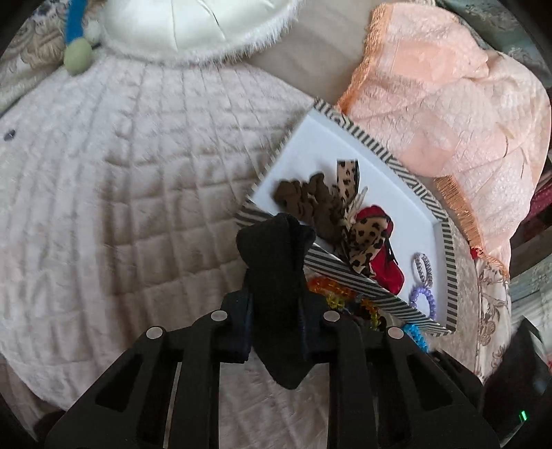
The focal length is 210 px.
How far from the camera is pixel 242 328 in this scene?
2.95 inches

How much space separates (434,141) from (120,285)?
0.53 meters

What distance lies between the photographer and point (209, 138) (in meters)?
0.20

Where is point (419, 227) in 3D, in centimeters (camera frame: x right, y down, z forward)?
(24.6, 0.1, 29.9)

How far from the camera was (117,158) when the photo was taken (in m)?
0.15

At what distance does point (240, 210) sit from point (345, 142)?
231mm

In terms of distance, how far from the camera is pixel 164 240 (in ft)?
0.47

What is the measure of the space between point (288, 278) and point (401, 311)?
16.4 cm

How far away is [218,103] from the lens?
233 millimetres

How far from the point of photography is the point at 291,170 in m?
0.22

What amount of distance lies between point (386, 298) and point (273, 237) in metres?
0.14

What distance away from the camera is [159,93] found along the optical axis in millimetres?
201

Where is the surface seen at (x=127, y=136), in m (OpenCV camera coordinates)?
(-0.143, -0.089, 0.161)

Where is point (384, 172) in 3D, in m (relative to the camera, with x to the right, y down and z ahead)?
(0.183, -0.089, 0.309)

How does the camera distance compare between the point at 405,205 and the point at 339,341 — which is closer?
the point at 339,341

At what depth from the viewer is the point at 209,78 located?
0.823 feet

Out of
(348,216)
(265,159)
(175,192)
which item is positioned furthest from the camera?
(265,159)

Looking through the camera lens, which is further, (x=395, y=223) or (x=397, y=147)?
(x=397, y=147)

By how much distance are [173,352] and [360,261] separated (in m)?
0.13

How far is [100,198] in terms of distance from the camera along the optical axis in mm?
126

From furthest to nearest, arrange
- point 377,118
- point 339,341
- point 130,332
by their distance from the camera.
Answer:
point 377,118, point 130,332, point 339,341

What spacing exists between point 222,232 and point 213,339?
109 millimetres
